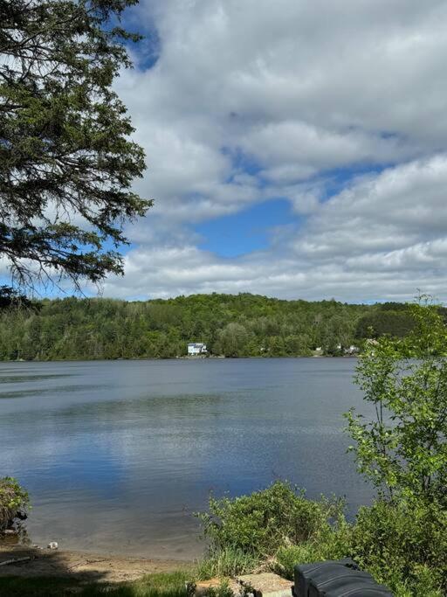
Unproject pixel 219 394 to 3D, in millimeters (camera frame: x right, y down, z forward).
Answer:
(-493, 12044, 65562)

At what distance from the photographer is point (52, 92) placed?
8.80 metres

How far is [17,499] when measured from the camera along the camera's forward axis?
50.0 ft

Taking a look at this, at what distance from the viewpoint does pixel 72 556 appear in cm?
1338

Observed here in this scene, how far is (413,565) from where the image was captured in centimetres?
684

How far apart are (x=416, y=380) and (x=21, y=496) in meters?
12.3

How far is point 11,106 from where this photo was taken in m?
7.98

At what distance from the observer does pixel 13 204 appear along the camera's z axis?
8883 millimetres

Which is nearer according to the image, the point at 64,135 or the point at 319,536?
the point at 64,135

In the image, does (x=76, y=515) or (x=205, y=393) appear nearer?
(x=76, y=515)

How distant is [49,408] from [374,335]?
1864 inches

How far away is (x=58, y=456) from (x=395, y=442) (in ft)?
81.3

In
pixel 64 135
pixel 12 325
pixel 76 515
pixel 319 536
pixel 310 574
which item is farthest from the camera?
pixel 76 515

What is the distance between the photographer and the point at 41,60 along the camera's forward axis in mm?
9141

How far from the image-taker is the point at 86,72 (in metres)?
9.13

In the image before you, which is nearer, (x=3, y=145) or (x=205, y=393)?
(x=3, y=145)

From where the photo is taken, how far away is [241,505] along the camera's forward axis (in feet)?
34.7

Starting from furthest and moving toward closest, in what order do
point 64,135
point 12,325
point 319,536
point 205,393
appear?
1. point 205,393
2. point 12,325
3. point 319,536
4. point 64,135

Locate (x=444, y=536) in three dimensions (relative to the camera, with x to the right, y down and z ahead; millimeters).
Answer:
(2975, 3192, 7027)

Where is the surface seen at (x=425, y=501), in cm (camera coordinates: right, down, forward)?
(309, 310, 800)

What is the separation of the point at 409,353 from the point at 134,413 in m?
41.5

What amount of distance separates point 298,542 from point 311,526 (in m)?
0.49

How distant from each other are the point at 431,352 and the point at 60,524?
13864 millimetres
